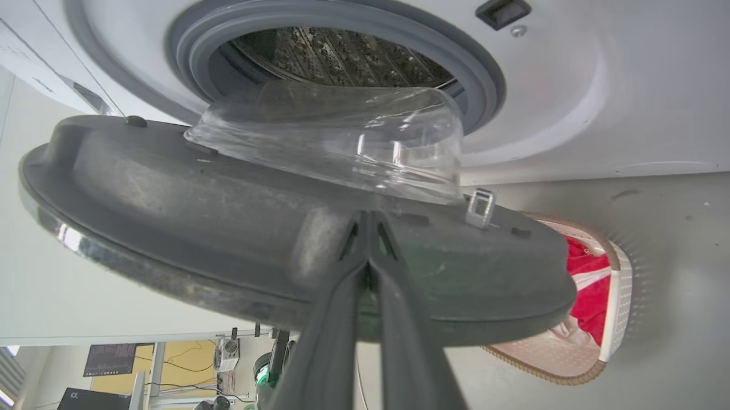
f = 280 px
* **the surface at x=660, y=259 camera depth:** 419 millimeters
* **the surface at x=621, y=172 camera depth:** 424 millimeters
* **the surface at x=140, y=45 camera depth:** 238 millimeters
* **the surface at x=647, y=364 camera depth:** 413 millimeters
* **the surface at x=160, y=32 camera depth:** 216 millimeters
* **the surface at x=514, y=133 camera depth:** 342 millimeters
